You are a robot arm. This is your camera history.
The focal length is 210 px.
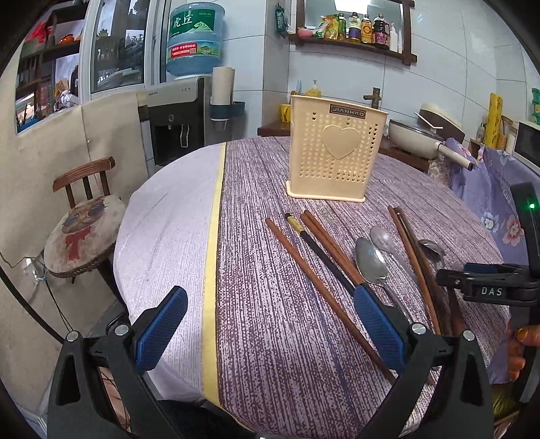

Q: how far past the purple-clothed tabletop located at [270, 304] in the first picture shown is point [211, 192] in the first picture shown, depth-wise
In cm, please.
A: 15.7 centimetres
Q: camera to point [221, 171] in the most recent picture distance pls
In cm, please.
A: 40.1 centimetres
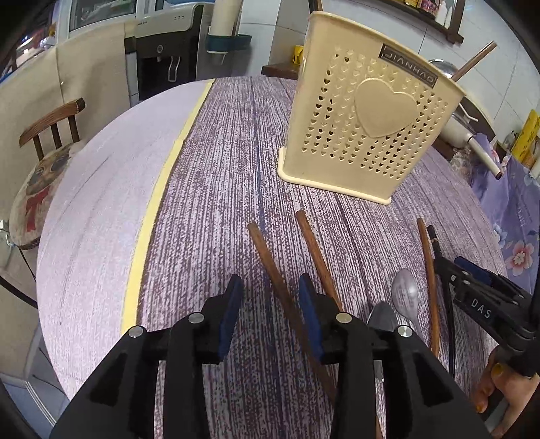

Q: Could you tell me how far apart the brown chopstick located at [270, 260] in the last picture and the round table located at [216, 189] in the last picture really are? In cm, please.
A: 7.9 centimetres
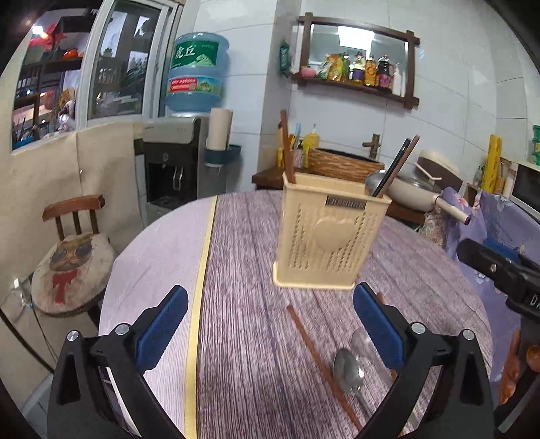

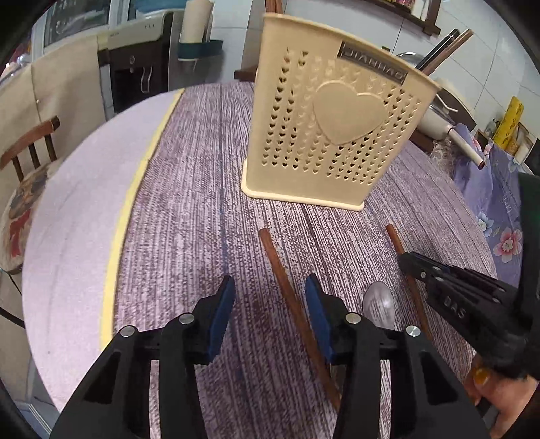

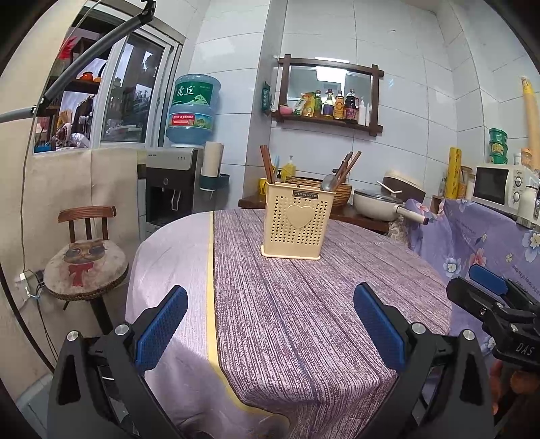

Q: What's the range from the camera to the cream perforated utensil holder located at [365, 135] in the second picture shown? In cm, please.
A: 14.7 centimetres
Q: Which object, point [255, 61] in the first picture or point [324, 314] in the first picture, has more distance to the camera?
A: point [255, 61] in the first picture
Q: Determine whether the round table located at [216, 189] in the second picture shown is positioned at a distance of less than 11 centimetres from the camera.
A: no
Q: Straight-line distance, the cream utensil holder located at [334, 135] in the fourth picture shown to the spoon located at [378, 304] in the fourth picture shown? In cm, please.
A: 13.0 centimetres
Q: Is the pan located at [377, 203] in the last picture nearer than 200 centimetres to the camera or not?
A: yes
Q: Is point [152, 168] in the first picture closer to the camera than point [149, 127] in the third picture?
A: no
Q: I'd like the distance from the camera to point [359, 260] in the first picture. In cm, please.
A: 19.6 centimetres
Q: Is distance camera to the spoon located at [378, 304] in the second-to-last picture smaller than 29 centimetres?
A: yes
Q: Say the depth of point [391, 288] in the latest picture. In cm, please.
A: 34.9 centimetres
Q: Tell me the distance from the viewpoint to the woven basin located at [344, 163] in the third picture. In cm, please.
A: 77.4 centimetres
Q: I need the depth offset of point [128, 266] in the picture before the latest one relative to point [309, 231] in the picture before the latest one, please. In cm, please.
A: -5.3 centimetres
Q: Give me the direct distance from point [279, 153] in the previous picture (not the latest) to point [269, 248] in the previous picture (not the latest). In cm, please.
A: 7.4 centimetres
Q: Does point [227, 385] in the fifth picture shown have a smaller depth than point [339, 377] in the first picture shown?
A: no
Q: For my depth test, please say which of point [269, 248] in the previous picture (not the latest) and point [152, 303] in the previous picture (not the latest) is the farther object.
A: point [269, 248] in the previous picture (not the latest)
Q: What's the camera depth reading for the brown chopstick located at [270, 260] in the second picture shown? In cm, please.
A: 14.4 centimetres
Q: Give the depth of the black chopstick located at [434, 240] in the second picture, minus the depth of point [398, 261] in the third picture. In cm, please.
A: -20.4 centimetres
